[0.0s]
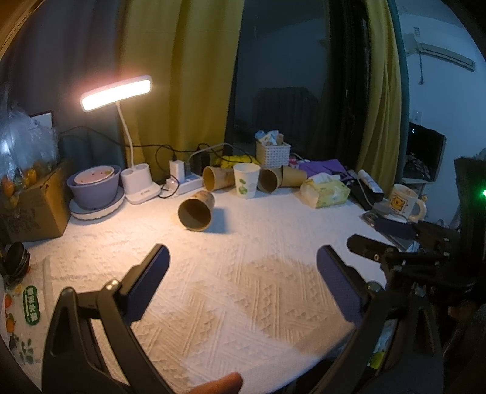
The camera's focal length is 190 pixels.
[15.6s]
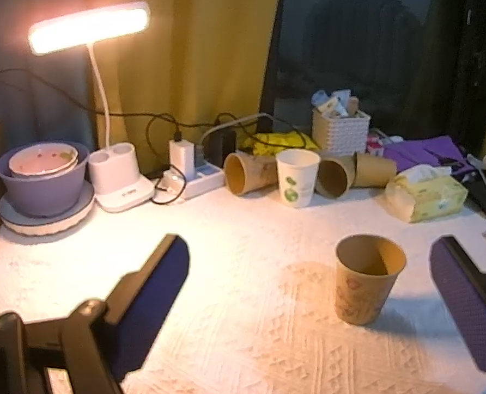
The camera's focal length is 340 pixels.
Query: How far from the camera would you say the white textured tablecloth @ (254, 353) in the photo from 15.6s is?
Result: Maybe 11.9 inches.
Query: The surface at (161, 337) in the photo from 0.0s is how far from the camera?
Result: Roughly 6.5 inches from the viewpoint.
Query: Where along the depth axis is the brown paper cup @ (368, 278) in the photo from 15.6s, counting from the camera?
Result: The brown paper cup @ (368, 278) in the photo from 15.6s sits about 11.3 inches away.
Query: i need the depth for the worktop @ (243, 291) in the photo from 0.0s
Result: Its depth is about 9.8 inches.
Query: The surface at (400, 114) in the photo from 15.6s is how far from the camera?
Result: It's 41.0 inches away.
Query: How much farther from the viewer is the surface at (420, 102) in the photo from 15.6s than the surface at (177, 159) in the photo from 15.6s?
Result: Looks like 20.5 inches.
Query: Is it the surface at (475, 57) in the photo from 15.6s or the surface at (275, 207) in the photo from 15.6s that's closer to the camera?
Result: Closer: the surface at (275, 207) in the photo from 15.6s
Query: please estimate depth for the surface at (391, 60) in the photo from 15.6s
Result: Looks like 36.0 inches.
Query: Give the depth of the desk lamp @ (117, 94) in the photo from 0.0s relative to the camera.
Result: About 10.3 inches.
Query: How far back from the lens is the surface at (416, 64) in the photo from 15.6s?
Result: It's about 38.9 inches away.
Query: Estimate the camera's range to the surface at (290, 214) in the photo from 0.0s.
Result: It's roughly 17.5 inches from the lens.
